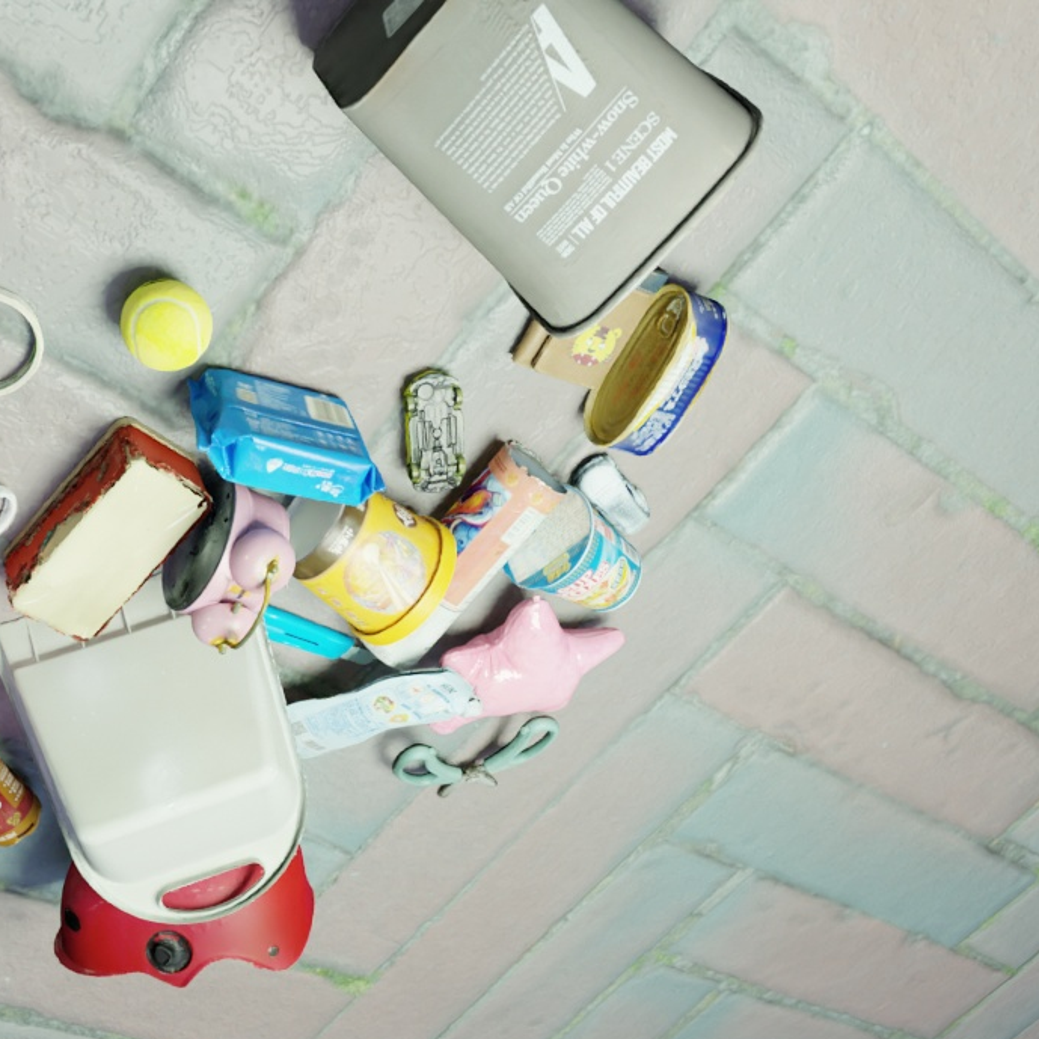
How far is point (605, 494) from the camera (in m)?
1.22
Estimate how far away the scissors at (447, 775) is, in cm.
136.5
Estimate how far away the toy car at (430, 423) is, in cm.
113.9
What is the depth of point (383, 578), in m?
1.09
